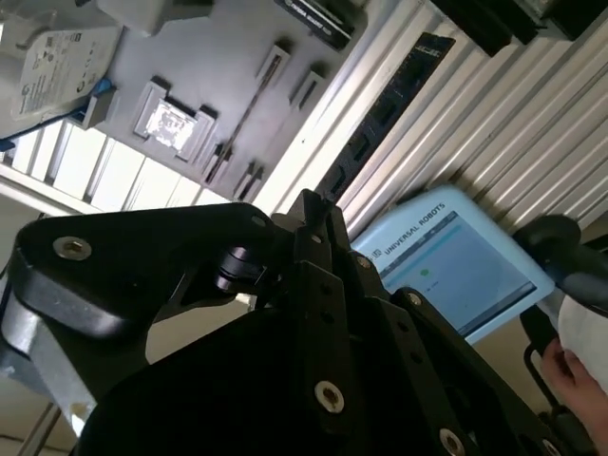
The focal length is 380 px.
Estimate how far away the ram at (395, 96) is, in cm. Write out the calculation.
Physical size ~ 7.2 cm
Edge pixels: (323, 194), (440, 36)
Size in pixels = sqrt((440 - 323)**2 + (194 - 36)**2) = 197 px
Distance from the camera = focal length * physical size / size in pixels = 380 * 7.2 / 197 = 13.9 cm
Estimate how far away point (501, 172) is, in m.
0.401
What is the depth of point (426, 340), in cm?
10.3
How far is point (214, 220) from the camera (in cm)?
10.1
